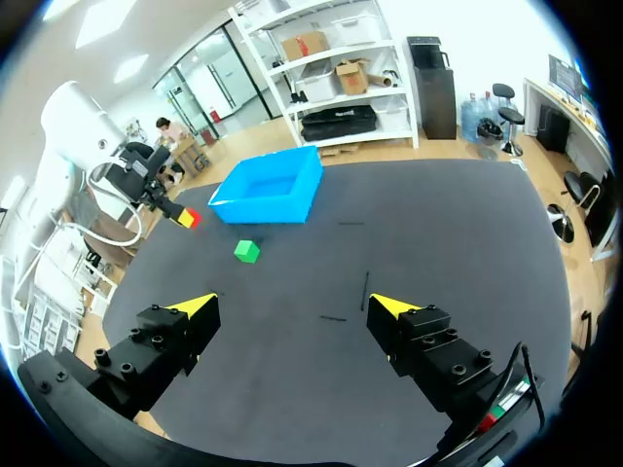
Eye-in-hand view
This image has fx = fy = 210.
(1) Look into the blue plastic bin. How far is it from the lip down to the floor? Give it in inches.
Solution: 2.8 in
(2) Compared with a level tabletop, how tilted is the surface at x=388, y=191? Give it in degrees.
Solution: 0°
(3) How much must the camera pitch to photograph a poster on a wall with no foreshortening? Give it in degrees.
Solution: 47°
